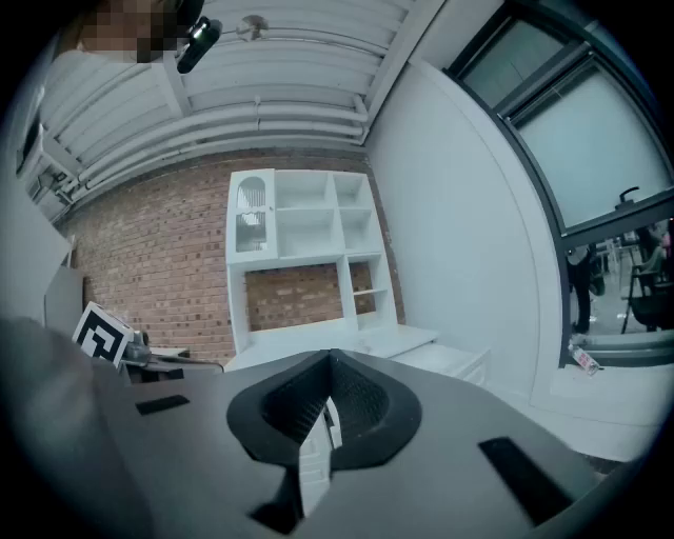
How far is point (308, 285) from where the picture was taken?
1.174 m

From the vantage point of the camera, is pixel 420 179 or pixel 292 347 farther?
pixel 420 179

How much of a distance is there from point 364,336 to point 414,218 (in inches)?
35.25

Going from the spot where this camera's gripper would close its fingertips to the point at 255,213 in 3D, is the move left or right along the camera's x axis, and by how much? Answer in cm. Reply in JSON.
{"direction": "left", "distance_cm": 47.7}

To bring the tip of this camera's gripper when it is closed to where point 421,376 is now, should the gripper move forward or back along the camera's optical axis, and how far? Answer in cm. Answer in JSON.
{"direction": "back", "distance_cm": 4.1}

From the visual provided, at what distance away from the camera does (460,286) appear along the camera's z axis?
784mm

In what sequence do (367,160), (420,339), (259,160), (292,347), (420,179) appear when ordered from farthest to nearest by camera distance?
1. (367,160)
2. (259,160)
3. (420,179)
4. (292,347)
5. (420,339)

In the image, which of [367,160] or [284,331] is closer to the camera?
[284,331]

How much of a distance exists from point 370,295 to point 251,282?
0.923 meters

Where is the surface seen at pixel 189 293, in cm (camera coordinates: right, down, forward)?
(-109.1, 16.6, 92.0)

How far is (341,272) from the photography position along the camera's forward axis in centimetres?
107.2

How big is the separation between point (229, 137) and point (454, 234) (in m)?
1.929

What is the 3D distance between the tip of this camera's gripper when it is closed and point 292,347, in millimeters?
839

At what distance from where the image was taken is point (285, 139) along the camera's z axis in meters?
1.246

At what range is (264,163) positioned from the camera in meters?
1.222

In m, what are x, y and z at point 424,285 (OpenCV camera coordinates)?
(0.633, 0.110, 1.061)

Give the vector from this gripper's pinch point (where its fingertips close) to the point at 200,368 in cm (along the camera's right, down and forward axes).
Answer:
(-18.8, 8.8, 5.8)

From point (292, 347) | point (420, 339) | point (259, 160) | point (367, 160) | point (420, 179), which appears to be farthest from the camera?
point (367, 160)

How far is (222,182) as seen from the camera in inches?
43.12

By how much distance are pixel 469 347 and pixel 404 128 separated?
1.617 meters

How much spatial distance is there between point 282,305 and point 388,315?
74.5cm

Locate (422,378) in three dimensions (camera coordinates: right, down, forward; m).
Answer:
(0.042, 0.053, 0.063)

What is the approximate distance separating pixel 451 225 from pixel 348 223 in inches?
29.22

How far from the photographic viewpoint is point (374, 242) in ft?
3.657

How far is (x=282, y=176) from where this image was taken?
0.984 meters

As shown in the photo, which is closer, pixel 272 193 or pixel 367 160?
pixel 272 193

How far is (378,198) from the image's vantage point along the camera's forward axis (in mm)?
1460
